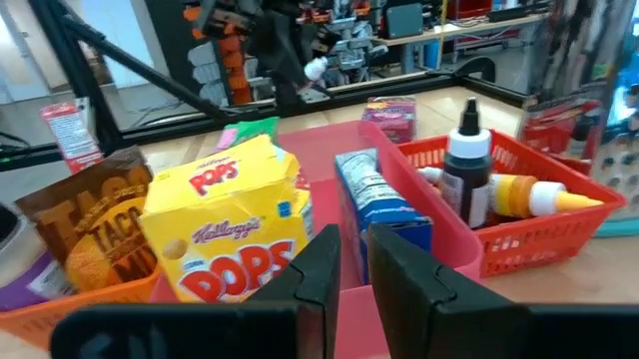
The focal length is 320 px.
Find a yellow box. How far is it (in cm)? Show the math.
Location: (227, 218)
Opposite edges: (154, 252), (309, 196)
Size in the image = sqrt((309 - 154)**2 + (252 - 196)**2) = 165 px
Actual size ~ 7.1 cm
Depth = focal length * actual size / size in the image = 320 * 7.1 / 165 = 13.8 cm
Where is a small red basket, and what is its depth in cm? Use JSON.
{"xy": [531, 242], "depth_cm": 21.7}
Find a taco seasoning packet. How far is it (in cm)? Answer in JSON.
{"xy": [85, 210], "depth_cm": 18.3}
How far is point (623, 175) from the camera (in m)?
0.241
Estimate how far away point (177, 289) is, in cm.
14.6
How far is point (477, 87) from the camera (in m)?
0.610
